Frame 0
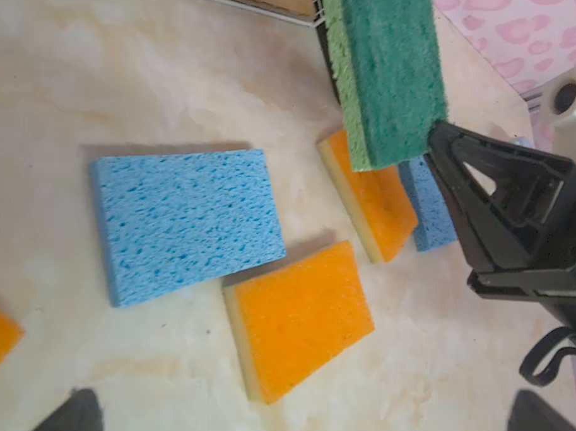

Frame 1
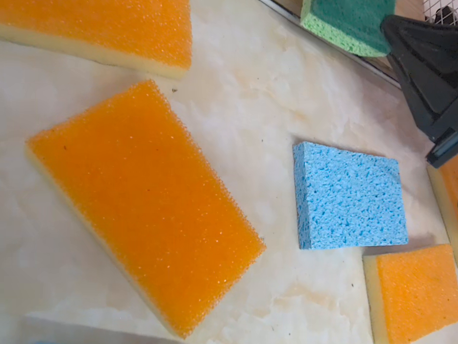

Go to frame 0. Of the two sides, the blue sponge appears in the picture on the left.
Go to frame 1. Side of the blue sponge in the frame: right.
